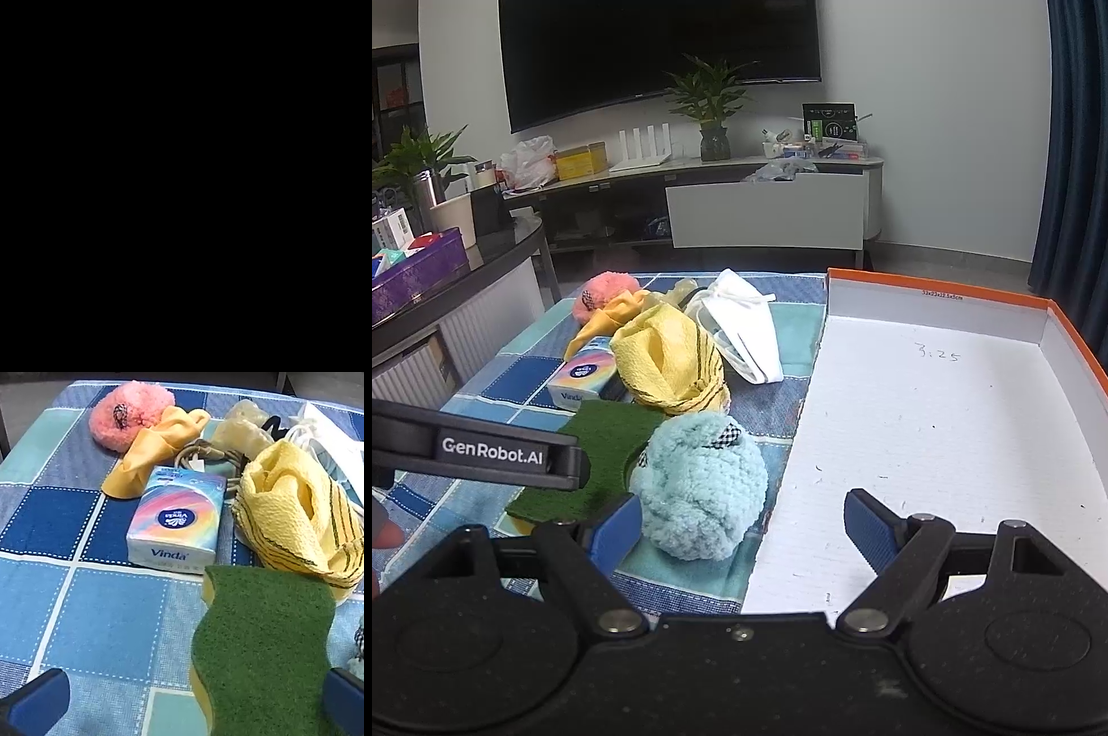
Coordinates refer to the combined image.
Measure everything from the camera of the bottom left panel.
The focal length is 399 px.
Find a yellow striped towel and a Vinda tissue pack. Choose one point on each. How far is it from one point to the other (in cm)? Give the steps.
Yellow striped towel: pixel (305, 507), depth ≈ 19.2 cm
Vinda tissue pack: pixel (176, 523), depth ≈ 20.3 cm
Gap in the image plane ≈ 6.6 cm
Depth gap = 20.3 − 19.2 = 1.1 cm
Distance = √(gap in the image plane² + depth gap²) = √(6.6² + 1.1²) = 6.7 cm
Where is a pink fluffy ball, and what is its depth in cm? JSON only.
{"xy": [128, 415], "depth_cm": 25.8}
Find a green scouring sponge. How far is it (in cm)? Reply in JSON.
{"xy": [265, 660], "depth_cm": 15.5}
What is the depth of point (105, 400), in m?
0.27
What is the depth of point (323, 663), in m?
0.15
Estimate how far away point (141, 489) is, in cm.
24.4
